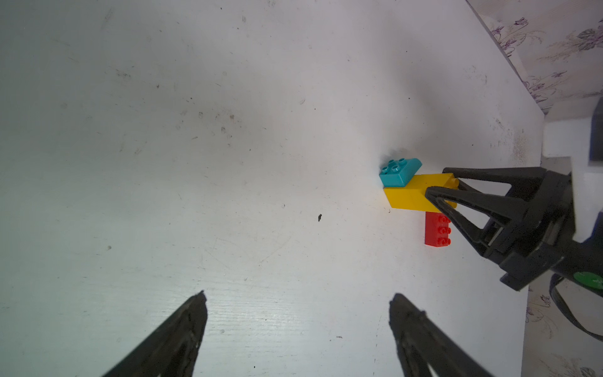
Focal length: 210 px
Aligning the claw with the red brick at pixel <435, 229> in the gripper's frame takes 217 millimeters right and 120 millimeters down.
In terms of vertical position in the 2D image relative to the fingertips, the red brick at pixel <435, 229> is further up.
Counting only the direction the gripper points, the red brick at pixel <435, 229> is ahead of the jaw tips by 205 millimeters.
